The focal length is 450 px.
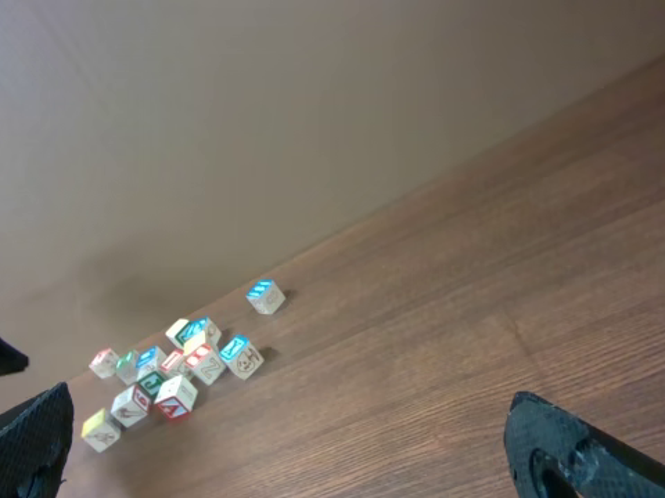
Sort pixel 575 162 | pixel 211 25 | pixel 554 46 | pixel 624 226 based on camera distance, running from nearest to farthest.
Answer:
pixel 624 226 < pixel 575 162 < pixel 211 25 < pixel 554 46

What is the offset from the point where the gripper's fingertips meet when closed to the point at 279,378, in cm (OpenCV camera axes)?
(-4.3, 9.1, 33.9)

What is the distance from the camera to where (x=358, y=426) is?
1.101 feet

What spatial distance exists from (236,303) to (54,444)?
0.54 meters

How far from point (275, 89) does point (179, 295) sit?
1.108ft

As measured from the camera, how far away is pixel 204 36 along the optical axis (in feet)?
1.69

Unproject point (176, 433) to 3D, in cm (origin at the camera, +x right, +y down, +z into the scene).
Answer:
(-15.9, 18.9, 44.4)

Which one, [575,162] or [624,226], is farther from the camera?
[575,162]

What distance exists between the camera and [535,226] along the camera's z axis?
422mm

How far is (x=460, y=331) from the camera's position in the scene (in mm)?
364

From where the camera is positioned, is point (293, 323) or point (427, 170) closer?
point (293, 323)

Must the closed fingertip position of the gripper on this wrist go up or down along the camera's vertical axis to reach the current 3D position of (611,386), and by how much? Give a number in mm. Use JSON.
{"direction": "down", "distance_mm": 43}

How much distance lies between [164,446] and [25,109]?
0.45m

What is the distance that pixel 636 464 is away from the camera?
6.8 centimetres

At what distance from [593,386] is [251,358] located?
0.988 feet

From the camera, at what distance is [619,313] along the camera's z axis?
0.31m

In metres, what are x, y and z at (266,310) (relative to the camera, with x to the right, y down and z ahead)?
(-0.081, 0.075, 0.542)

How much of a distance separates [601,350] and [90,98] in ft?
1.92

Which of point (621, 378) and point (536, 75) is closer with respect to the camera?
point (621, 378)

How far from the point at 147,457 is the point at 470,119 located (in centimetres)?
54.0

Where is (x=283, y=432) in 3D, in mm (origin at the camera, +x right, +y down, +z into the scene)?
(-41, 152, 369)

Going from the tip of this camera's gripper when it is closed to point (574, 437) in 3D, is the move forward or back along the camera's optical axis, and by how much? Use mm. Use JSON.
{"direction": "back", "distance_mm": 17}

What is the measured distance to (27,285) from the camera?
0.64 metres

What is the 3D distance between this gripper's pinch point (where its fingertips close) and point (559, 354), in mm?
261

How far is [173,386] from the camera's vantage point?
0.46 meters

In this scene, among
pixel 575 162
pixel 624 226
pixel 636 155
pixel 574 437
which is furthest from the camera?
pixel 575 162

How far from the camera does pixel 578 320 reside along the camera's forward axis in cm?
31.6
